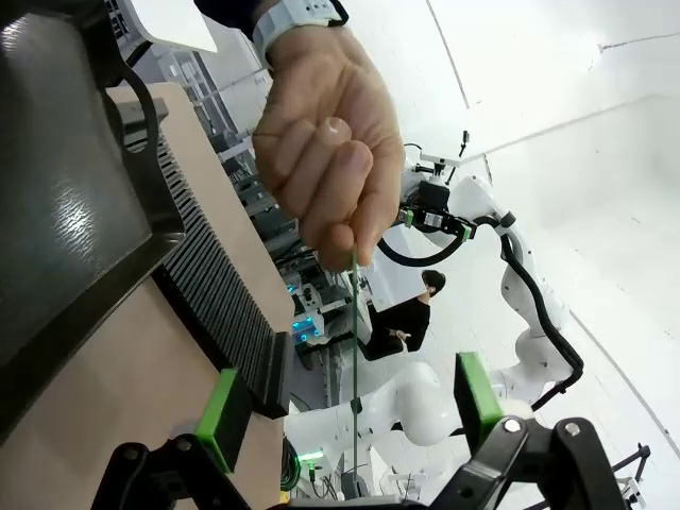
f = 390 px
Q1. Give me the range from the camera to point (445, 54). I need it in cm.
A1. 365.5 centimetres

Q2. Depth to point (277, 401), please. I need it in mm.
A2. 535 millimetres

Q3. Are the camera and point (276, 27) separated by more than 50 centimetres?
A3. no

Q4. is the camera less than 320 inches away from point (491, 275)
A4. yes

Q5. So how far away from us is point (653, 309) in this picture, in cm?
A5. 284.6 centimetres

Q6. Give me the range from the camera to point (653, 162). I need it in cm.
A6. 409.6 centimetres

